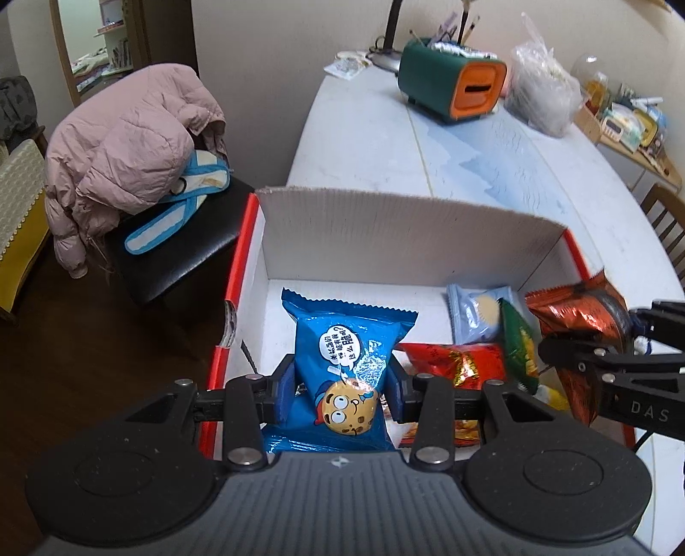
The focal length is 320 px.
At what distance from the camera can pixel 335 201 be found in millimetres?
236

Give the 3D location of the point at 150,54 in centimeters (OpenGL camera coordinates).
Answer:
(-145.6, 177.9, -165.2)

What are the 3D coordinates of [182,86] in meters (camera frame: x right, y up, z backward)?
(-0.440, 0.557, -0.694)

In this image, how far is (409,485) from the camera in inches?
2.02

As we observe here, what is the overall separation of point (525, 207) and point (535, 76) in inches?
16.20

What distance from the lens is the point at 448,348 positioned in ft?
0.731

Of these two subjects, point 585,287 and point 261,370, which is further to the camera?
point 261,370

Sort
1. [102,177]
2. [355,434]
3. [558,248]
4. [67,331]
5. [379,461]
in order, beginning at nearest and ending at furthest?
[379,461], [355,434], [558,248], [102,177], [67,331]

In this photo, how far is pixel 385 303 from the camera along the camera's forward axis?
0.305 m

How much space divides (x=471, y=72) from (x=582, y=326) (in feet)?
1.689

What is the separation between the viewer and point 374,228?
0.257 meters

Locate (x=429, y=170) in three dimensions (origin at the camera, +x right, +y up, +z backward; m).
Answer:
(0.133, 0.169, -0.441)

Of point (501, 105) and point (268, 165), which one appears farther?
point (268, 165)

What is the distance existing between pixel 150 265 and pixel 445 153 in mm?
679

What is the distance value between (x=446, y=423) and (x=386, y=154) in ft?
1.473

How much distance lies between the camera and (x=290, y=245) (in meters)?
0.271

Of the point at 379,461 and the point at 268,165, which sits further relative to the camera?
the point at 268,165

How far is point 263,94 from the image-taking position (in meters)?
0.968

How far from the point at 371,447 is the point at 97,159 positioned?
2.705 ft

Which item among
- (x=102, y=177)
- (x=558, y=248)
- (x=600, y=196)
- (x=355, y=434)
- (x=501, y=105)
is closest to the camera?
(x=355, y=434)

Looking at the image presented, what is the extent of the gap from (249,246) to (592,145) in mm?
984

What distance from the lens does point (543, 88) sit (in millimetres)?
525

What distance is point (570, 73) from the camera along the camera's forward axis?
0.696 metres
